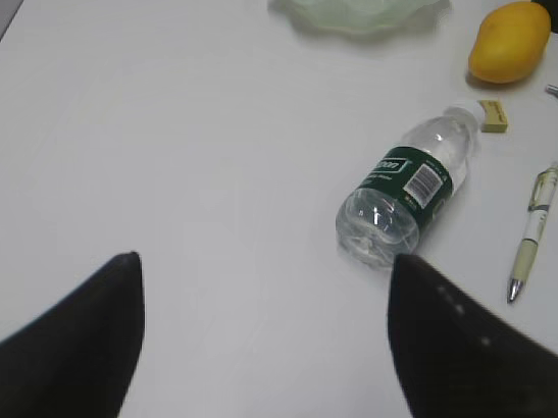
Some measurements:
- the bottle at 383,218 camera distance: 35cm.
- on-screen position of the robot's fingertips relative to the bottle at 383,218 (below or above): Below.
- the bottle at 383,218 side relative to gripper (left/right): Right.
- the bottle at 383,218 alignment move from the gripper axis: Right by 9cm, then down by 9cm.
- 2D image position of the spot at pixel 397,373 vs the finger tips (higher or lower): Lower.
